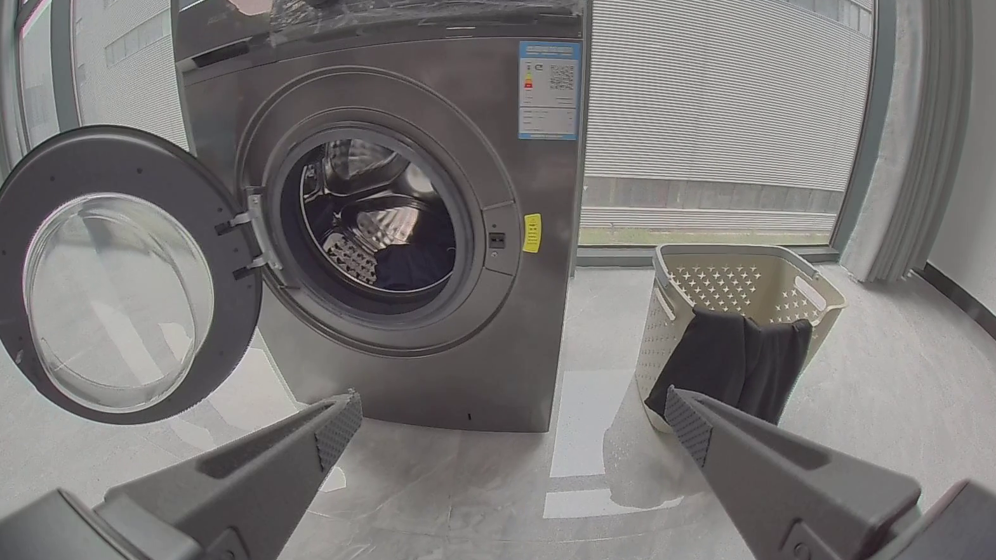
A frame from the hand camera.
How wide must the gripper open to fit around the white care label at pixel column 547, row 65?
Around 6.9 cm, I'd say.
